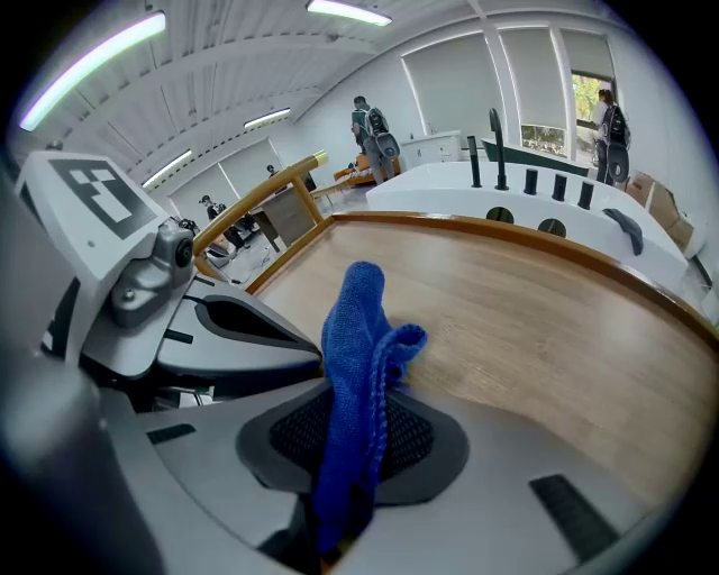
Assess if point (380,344) is at a larger distance from the camera than point (411,276).
A) Yes
B) No
Answer:
B
So which is further, point (301,445) or the blue cloth near (356,337)?
A) the blue cloth near (356,337)
B) point (301,445)
Answer:
A
the depth at point (461,225)?
A) 16.5 centimetres
B) 31.0 centimetres
Answer:
A
Let me know how far beyond point (217,347) point (510,318) sits along the viewing direction.
A) 1.5 centimetres
B) 2.7 centimetres
Answer:
B
